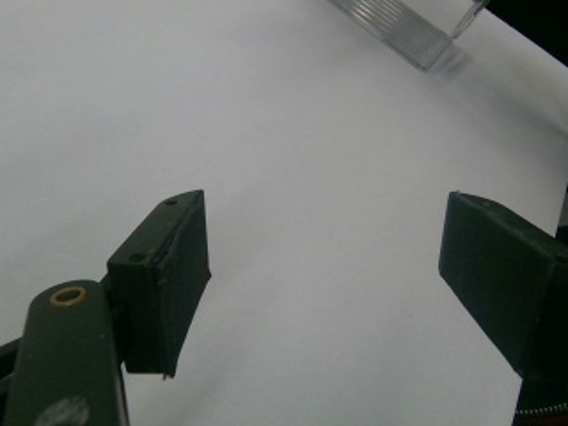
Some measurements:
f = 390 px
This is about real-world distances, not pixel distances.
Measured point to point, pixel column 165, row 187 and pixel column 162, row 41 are 114 millimeters apart.
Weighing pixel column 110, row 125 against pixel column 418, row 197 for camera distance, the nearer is pixel column 110, row 125.
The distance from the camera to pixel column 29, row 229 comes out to 160 millimeters.
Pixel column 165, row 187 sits 193 millimeters from the camera.
